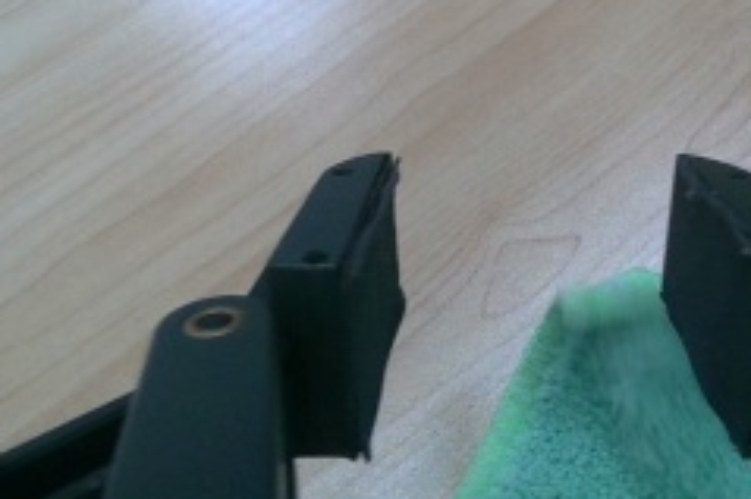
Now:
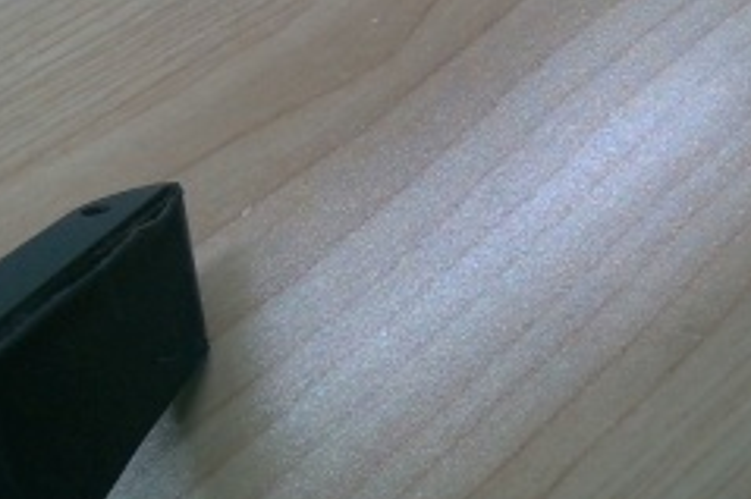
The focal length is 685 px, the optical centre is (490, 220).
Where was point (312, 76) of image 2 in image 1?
out of view
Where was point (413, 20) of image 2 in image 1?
out of view
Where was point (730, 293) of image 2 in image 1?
out of view
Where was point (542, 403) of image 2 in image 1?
out of view
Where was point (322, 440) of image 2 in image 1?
out of view
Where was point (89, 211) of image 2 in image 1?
on the gripper
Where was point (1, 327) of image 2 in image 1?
on the gripper
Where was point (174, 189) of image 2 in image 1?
on the gripper
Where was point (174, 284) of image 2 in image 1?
on the gripper
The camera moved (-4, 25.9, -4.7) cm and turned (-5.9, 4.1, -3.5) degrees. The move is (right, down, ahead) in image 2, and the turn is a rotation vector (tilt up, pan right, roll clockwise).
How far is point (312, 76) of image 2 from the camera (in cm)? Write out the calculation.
Match in image 1: out of view, so can't triangulate
Depth ~ 11.3 cm
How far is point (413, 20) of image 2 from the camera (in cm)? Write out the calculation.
Match in image 1: out of view, so can't triangulate
Depth ~ 11.7 cm
